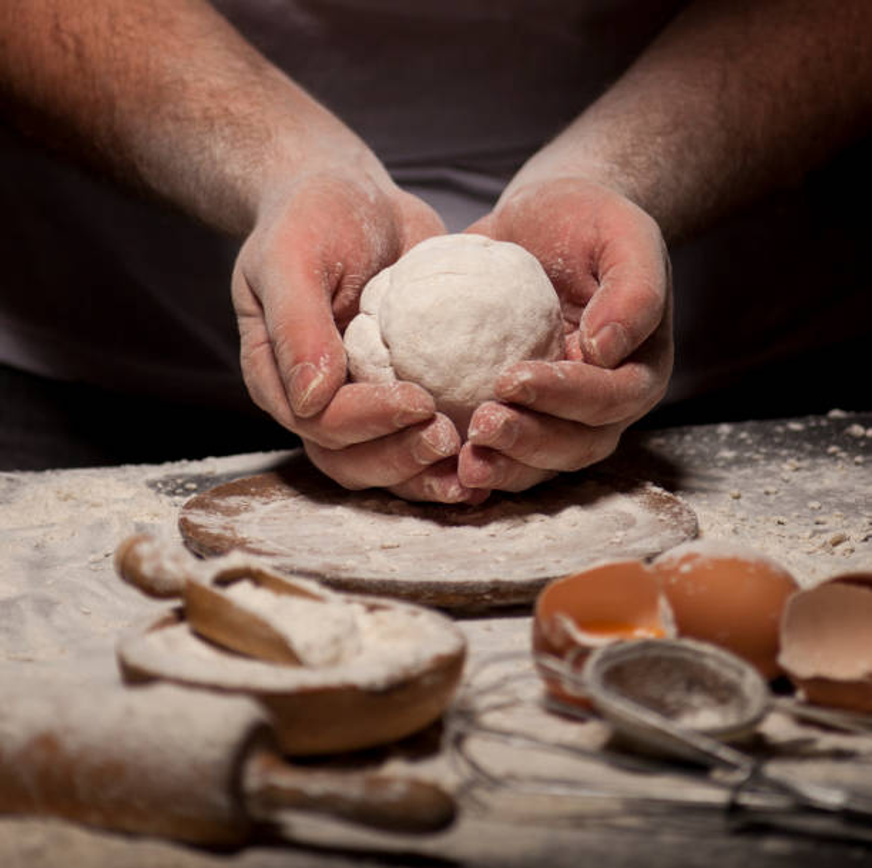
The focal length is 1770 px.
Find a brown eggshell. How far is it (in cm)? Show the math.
Pixel: (596, 616)
Endpoints: (535, 653), (657, 579)
Apparent size = √((657 - 535)² + (653 - 579)²) = 143 px
True size ≈ 4.9 cm
Distance = focal length · true size / apparent size = 1770 · 4.9 / 143 = 60.7 cm
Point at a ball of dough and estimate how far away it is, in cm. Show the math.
Pixel: (453, 319)
Endpoints: (345, 348), (556, 294)
Apparent size = √((556 - 345)² + (348 - 294)²) = 218 px
True size ≈ 9.7 cm
Distance = focal length · true size / apparent size = 1770 · 9.7 / 218 = 78.8 cm
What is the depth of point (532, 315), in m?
0.790
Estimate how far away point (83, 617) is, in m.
0.691
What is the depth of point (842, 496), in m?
0.845
